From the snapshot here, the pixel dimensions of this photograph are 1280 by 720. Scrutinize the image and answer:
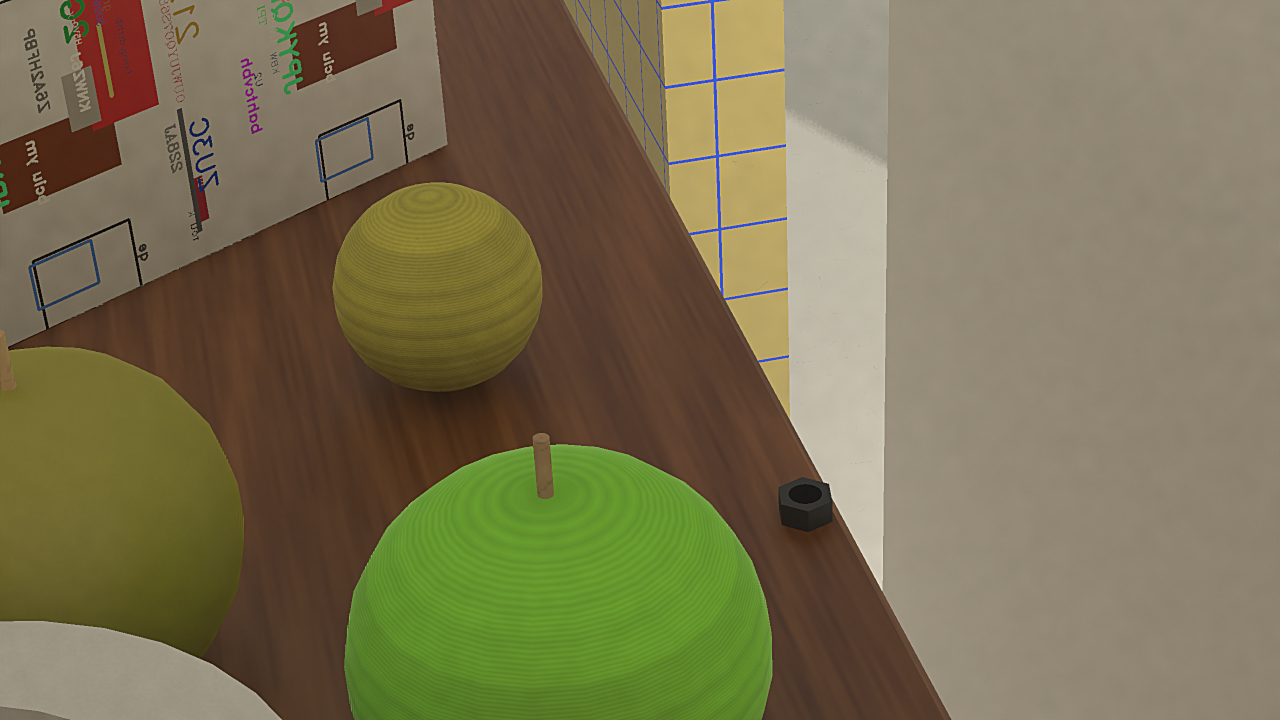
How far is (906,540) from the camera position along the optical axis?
53.06 inches

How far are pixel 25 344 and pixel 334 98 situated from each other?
0.093 metres

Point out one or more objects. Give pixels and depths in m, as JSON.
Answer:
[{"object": "nut", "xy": [805, 504], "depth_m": 0.434}]

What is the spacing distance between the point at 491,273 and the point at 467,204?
1.6cm

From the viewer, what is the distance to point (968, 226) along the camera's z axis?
1144 mm

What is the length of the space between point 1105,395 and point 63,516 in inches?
27.72

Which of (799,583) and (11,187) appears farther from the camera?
(11,187)

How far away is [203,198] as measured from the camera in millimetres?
527

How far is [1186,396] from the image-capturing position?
0.918 m

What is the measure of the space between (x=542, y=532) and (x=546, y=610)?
13 millimetres

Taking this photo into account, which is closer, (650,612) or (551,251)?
(650,612)

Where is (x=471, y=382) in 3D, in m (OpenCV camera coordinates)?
(-0.034, 0.005, 0.470)

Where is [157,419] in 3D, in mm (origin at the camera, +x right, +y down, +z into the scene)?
(-79, 10, 379)

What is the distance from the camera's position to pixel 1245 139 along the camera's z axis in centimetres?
82.9

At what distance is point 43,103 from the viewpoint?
1.598 feet

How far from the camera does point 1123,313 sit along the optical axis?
3.174ft

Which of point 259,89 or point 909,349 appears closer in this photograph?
point 259,89

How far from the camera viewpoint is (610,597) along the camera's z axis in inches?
13.07
